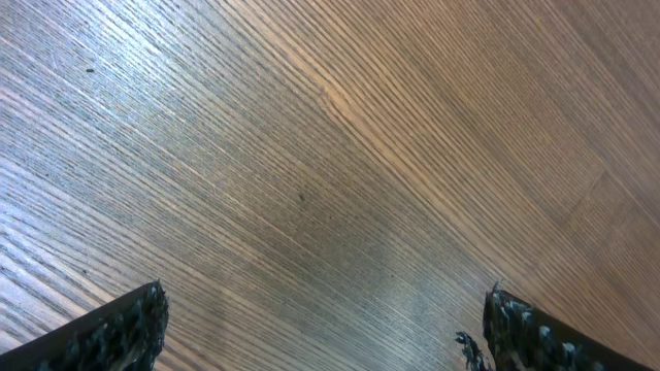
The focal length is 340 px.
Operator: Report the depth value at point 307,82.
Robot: 156 mm
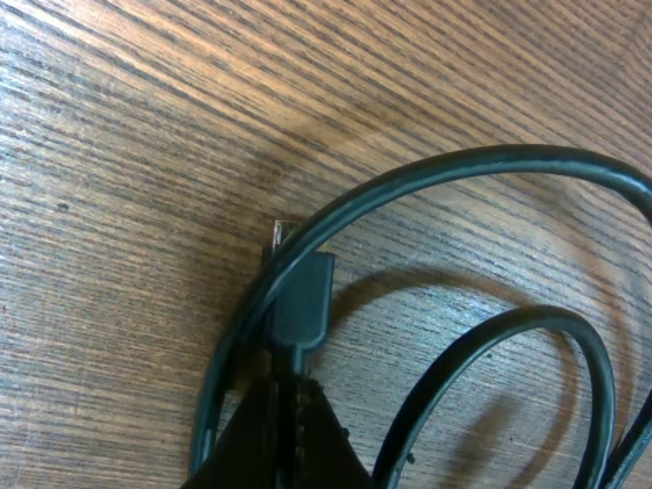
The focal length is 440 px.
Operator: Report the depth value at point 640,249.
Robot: 141 mm
